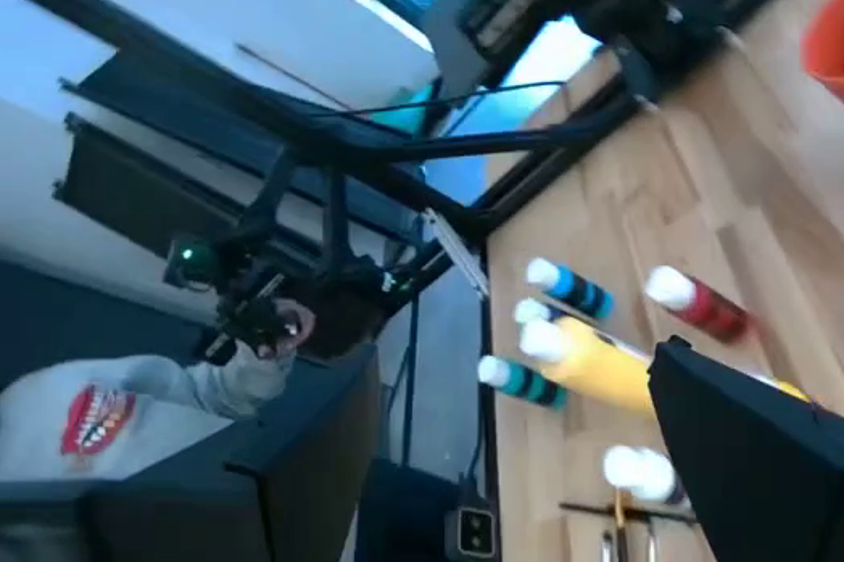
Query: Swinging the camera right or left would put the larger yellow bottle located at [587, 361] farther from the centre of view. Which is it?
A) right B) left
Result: B)
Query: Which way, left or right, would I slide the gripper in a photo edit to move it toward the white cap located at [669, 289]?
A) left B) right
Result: B)
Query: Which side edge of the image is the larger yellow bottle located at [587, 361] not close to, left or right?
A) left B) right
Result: A)
